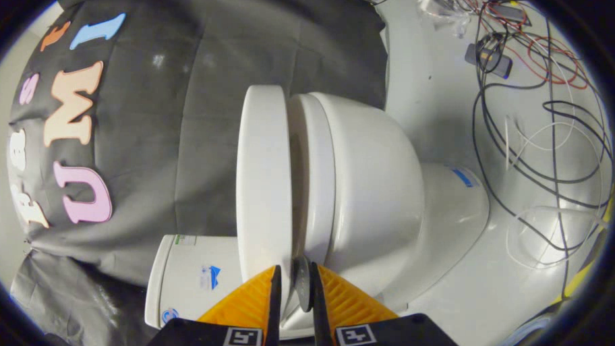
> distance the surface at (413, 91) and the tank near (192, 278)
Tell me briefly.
Best guess: 84.2 cm.
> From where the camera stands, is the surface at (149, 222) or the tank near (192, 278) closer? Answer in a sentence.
The tank near (192, 278) is in front.
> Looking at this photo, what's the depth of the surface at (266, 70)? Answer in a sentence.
It's 65.6 cm away.
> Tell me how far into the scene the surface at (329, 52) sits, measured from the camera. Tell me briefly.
Close to 68.3 cm.
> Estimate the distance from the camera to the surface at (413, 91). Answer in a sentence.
I'd say 59.0 cm.
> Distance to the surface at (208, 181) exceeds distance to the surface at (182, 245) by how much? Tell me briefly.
About 19.8 cm.
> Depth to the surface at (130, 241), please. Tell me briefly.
62.9 cm, roughly.
